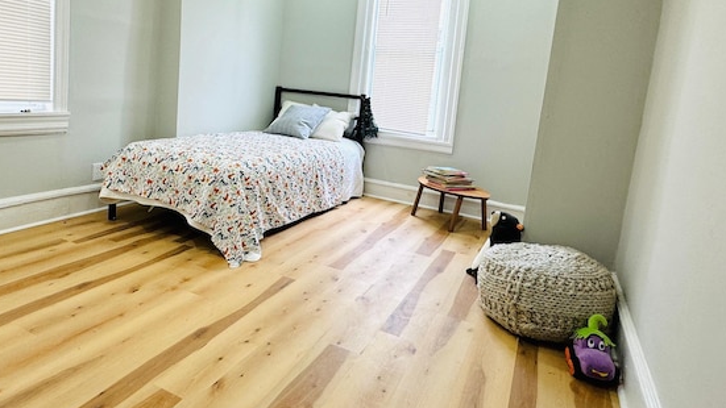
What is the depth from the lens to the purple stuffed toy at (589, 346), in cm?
163.6
